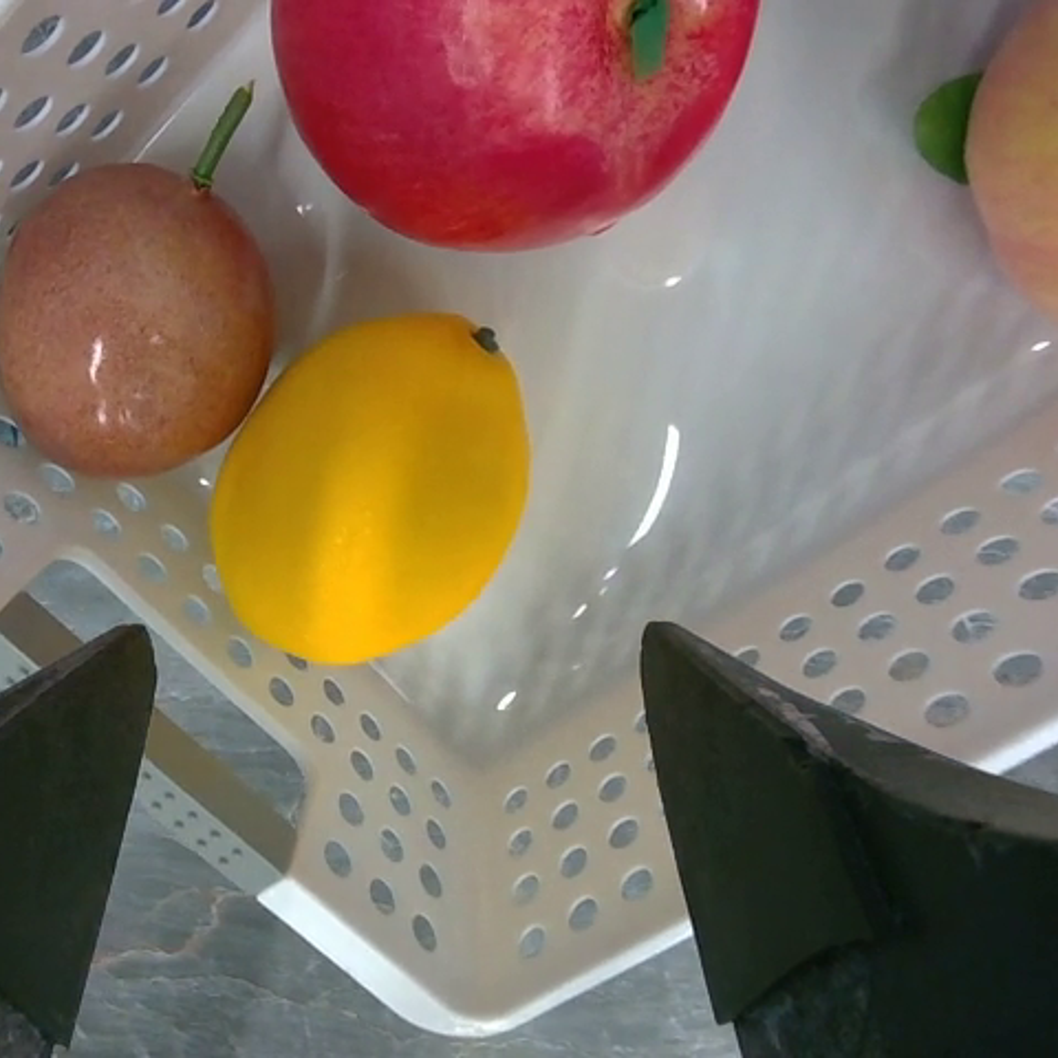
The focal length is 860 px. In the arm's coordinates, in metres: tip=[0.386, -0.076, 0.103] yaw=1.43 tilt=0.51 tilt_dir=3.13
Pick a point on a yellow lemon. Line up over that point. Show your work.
Yellow lemon: at (375, 474)
Spot straight below the gripper: (401, 583)
Gap right in the image: about -0.004 m
Gap up in the image: about 0.023 m
Image right, in the arm's axes = (cos(yaw), sin(yaw)) = (cos(1.43), sin(1.43)) = (0.140, 0.990)
Image up, in the arm's axes = (-sin(yaw), cos(yaw)) = (-0.990, 0.140)
Move = gap right * image right + gap up * image up = -0.004 * (0.140, 0.990) + 0.023 * (-0.990, 0.140) = (-0.023, -0.001) m
Target = tip + move = (0.386, -0.076) + (-0.023, -0.001) = (0.363, -0.077) m
Length of the move = sqrt((-0.023)^2 + (-0.001)^2) = 0.023 m
Lined up before the move (within 0.02 m)? 0.023 >= 0.02, so no
